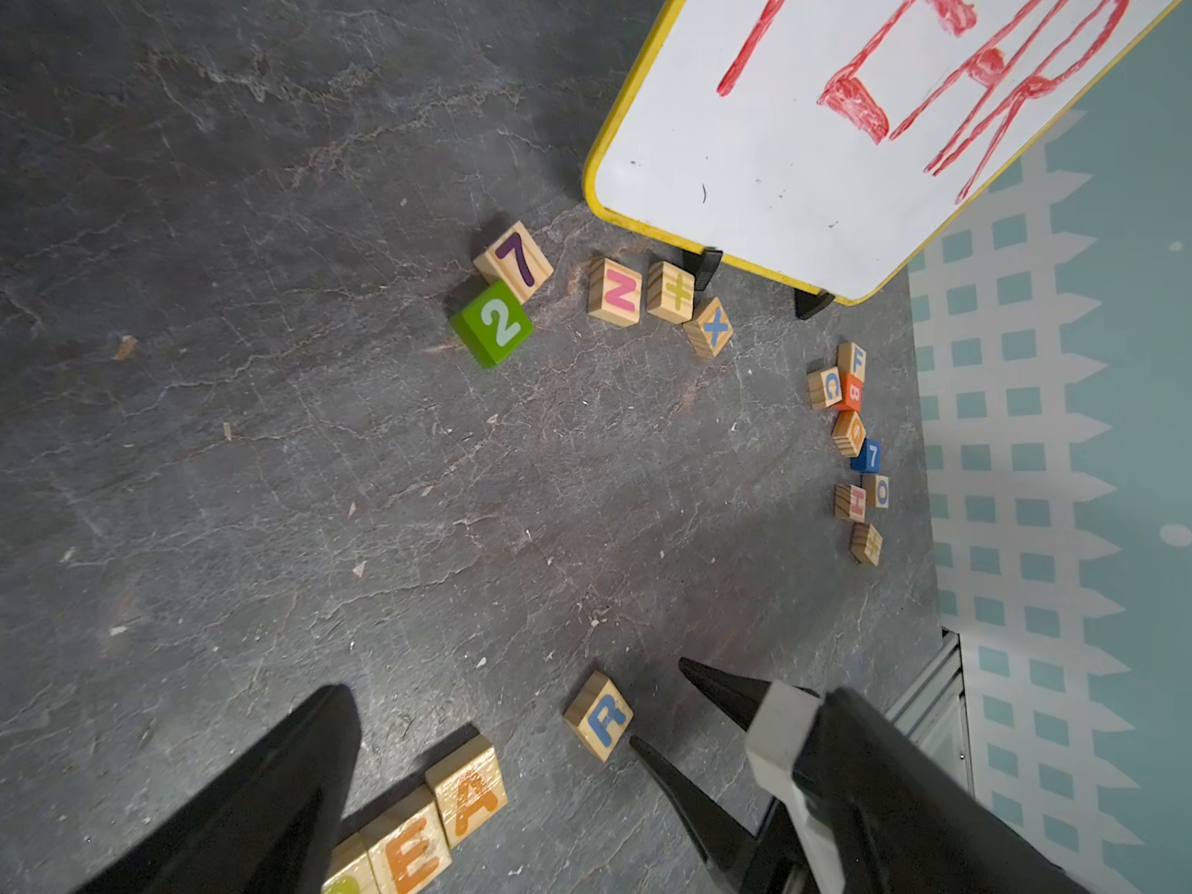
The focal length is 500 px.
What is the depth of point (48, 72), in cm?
16.4
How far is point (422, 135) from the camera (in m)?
0.241
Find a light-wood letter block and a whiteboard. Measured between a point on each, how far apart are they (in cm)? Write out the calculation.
Light-wood letter block: at (600, 715), depth ≈ 27.6 cm
Whiteboard: at (888, 100), depth ≈ 29.3 cm
Gap across the image ≈ 37.0 cm
Depth gap = 29.3 - 27.6 = 1.7 cm
Distance = sqrt(gap across the image^2 + depth gap^2) = sqrt(37.0^2 + 1.7^2) = 37.0 cm
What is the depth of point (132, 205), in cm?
17.6
